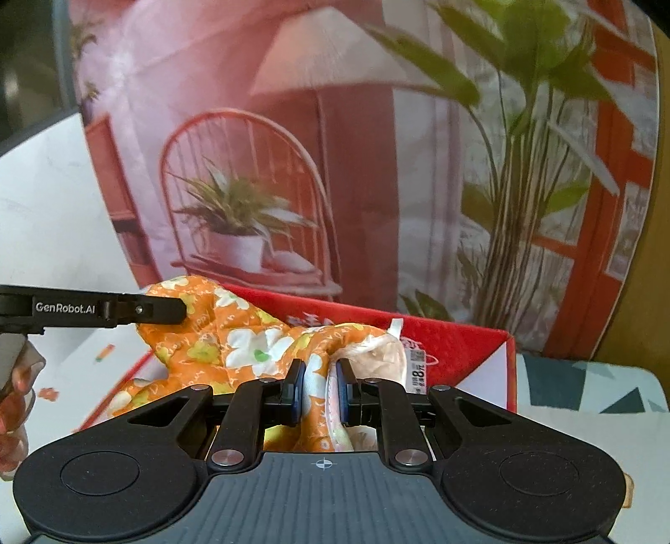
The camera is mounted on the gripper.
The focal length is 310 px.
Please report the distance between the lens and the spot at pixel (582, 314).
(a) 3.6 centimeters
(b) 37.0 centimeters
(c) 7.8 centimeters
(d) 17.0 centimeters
b

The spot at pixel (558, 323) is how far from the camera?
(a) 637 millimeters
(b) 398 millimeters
b

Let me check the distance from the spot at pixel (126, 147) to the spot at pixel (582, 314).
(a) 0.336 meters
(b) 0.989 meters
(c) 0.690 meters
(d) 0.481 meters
b

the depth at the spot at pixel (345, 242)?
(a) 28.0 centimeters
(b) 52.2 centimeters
b

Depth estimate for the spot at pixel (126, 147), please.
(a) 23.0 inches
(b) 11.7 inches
a

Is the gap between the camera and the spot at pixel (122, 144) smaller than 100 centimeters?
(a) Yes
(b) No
a

